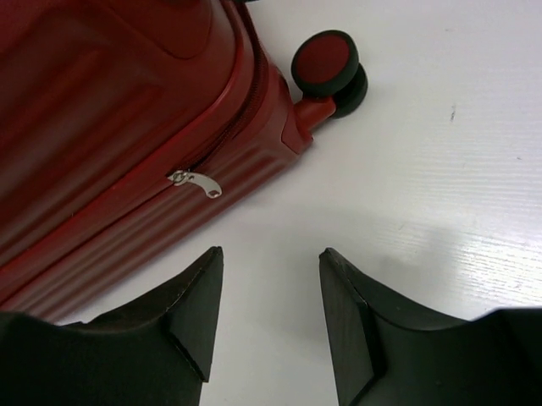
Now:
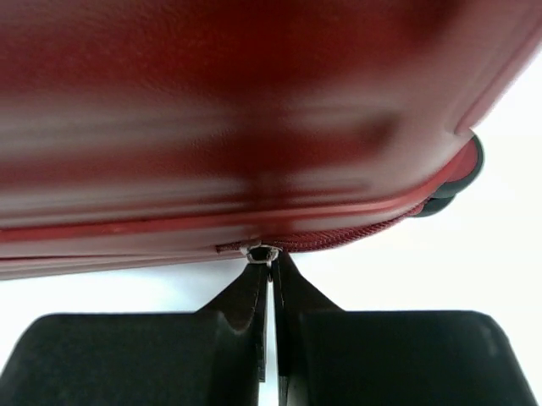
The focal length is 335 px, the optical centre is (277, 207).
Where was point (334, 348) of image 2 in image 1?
on the gripper
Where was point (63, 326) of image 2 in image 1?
on the gripper
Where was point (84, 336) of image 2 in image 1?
on the gripper
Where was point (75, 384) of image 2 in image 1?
on the gripper
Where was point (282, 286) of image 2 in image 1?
on the gripper
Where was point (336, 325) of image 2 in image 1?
on the gripper
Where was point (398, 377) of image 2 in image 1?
on the gripper
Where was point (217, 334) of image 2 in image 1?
on the gripper
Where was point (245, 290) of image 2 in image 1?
on the gripper
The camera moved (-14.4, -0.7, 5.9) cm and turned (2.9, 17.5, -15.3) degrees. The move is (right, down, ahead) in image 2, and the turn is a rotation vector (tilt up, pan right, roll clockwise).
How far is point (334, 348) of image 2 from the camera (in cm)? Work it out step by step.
Same point in image 1: it moves with the camera, so can't triangulate
Depth by eye: about 3.2 cm
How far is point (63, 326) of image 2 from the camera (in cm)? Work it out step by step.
Same point in image 1: it moves with the camera, so can't triangulate
Depth by eye: about 3.3 cm
